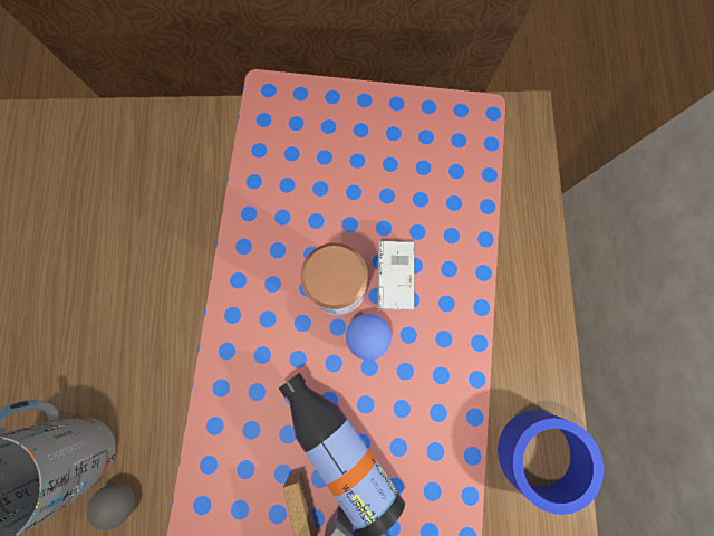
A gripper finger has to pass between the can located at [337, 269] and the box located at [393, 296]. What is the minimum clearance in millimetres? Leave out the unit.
16
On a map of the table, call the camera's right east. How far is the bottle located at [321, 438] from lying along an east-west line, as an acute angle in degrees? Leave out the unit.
54
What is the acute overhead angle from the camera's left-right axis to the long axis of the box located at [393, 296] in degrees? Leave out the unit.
89
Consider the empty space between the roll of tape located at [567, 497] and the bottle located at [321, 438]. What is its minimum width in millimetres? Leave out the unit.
120
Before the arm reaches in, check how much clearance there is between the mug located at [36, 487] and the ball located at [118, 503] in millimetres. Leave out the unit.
8
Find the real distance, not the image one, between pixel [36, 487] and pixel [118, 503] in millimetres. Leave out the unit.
99
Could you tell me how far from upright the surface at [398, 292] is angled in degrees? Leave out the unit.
90
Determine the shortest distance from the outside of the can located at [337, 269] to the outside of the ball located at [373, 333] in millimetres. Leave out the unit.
10
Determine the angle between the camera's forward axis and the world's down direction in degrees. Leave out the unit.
9
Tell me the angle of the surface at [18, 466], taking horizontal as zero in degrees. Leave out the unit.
86
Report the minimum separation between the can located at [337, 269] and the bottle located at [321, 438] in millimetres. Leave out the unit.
76
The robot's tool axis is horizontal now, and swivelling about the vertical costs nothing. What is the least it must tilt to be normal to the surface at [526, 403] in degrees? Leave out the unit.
90
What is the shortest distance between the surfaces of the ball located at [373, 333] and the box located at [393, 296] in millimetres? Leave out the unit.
9
